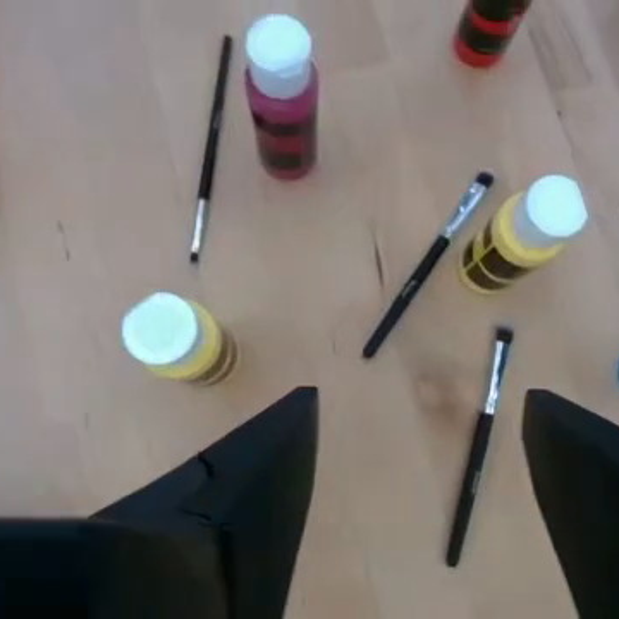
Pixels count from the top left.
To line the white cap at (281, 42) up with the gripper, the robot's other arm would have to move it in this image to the right.
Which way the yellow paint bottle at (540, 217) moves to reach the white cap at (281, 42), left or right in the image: left.
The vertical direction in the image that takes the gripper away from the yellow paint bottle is down.
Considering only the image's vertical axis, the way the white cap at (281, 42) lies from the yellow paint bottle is up.
